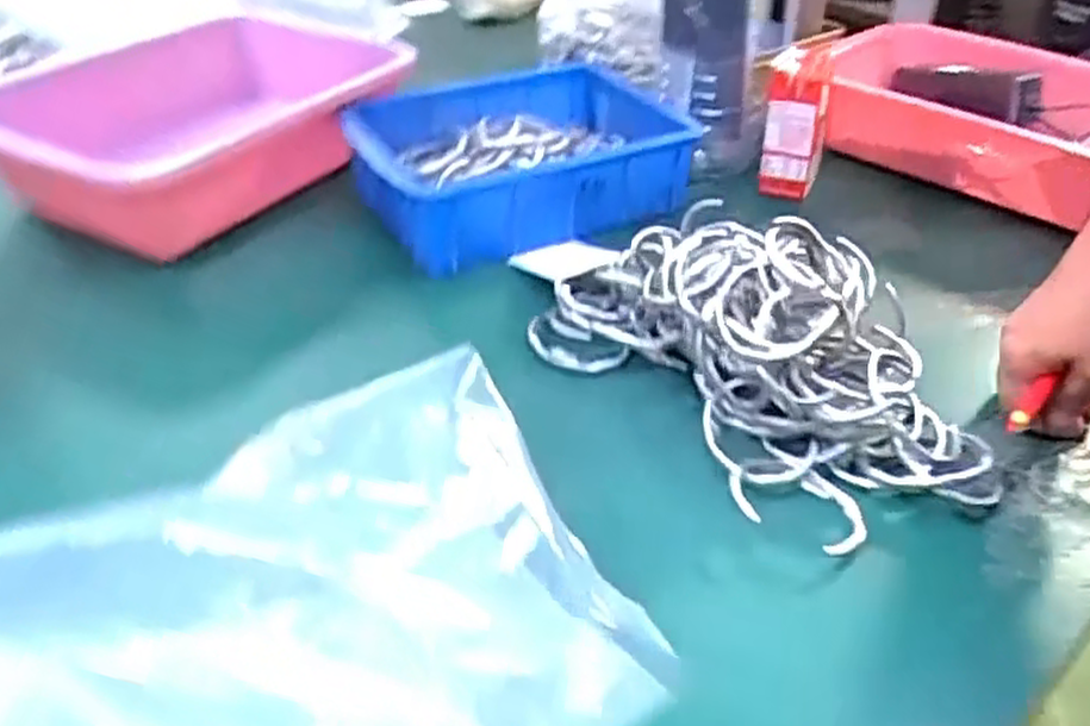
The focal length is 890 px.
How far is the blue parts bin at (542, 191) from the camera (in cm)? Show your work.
Edge pixels: (361, 198), (688, 116)
True size ≈ 26.7 cm
Size in the image = √((688 − 361)² + (198 − 116)²) = 337 px
Distance from the camera = focal length × true size / size in the image = 890 × 26.7 / 337 = 70.5 cm
